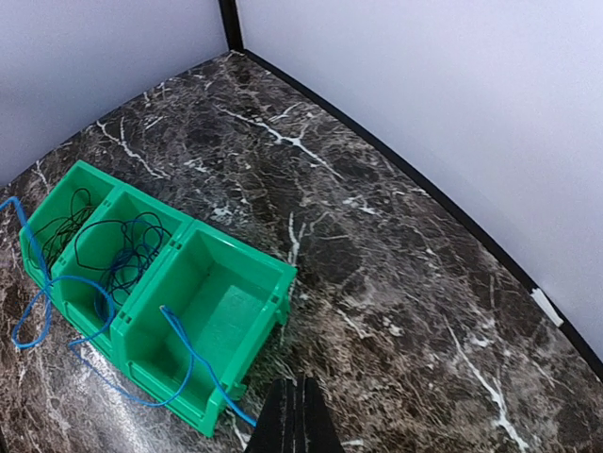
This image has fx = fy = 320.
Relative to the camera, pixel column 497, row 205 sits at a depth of 36 cm.
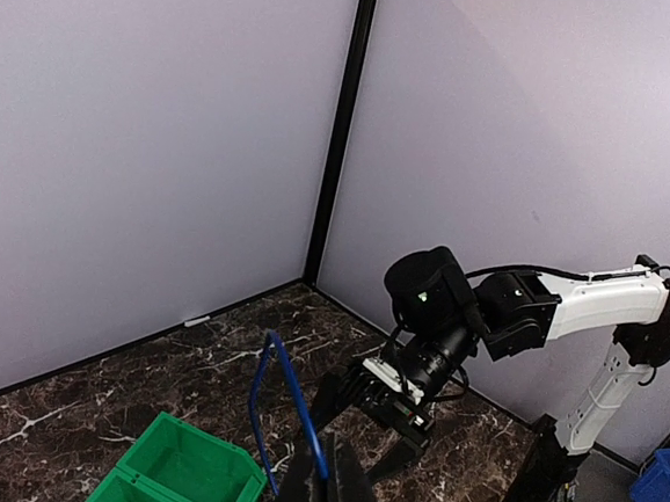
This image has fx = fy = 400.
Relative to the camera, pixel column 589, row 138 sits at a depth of 60 cm.
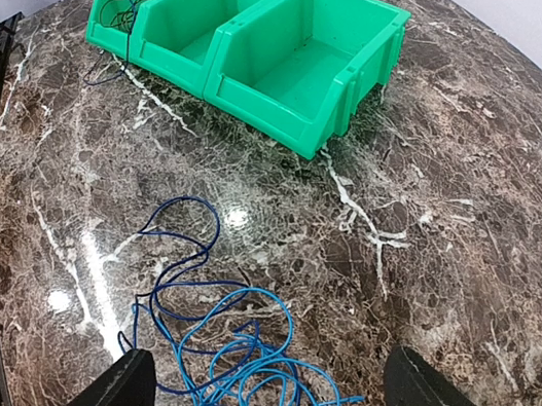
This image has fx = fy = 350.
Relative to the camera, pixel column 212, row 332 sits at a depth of 23 cm.
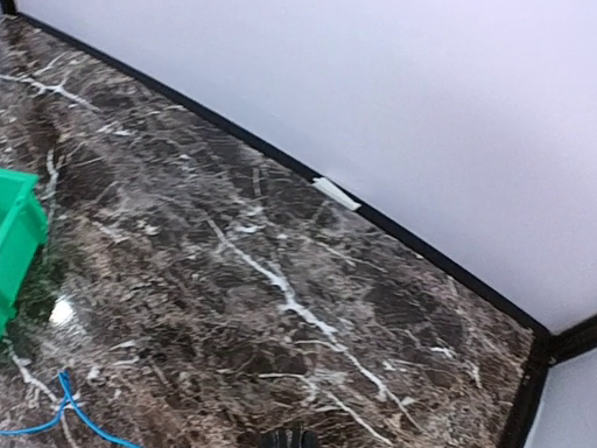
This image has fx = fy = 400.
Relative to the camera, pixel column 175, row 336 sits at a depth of 36 cm.
